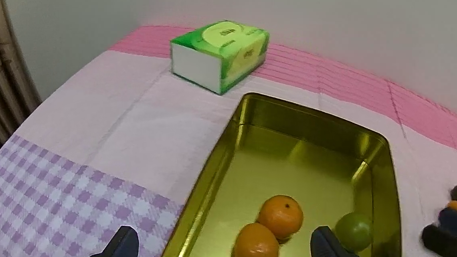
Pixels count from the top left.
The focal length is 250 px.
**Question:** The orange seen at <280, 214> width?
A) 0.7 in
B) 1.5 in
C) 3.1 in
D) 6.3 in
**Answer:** B

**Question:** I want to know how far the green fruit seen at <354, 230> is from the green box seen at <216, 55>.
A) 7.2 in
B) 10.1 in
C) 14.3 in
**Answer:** B

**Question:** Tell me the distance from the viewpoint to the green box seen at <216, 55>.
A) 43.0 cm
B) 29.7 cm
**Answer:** B

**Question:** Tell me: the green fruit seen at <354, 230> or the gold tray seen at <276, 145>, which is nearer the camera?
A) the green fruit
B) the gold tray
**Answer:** A

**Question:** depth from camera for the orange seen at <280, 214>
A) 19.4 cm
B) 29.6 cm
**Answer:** A

